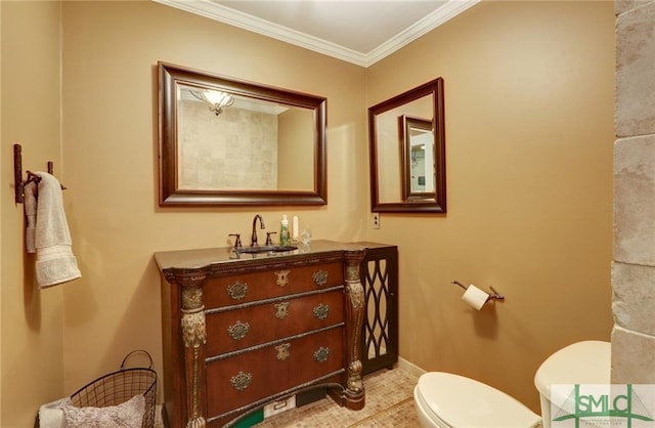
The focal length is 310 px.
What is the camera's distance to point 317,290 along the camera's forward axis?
186 centimetres

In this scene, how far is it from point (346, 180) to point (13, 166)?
2.01m

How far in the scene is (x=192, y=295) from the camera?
4.71 feet

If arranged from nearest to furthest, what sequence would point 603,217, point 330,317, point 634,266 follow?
point 634,266, point 603,217, point 330,317

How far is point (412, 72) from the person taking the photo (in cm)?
232

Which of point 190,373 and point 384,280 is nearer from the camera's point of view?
point 190,373

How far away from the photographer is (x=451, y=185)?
206cm

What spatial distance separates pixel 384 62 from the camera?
2580 millimetres

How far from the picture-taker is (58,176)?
65.5 inches

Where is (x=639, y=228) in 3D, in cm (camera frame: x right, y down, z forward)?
(50, 2, 50)

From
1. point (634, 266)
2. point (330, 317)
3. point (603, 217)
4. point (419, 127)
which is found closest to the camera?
point (634, 266)

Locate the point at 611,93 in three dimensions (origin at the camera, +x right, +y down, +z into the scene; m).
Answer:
(1.23, -0.52, 1.35)

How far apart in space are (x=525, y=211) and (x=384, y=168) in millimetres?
1159

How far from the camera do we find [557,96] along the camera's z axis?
1.54m

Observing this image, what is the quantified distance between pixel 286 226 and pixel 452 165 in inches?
48.2

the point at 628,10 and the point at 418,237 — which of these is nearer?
the point at 628,10

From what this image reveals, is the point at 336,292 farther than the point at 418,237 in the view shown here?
No

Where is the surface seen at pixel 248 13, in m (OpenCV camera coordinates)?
(-0.55, -1.38, 2.14)

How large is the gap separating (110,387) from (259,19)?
2.52 m

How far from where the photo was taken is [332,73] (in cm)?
259

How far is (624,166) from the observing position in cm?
52

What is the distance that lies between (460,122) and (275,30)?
4.84ft

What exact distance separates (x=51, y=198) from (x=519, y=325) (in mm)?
2315
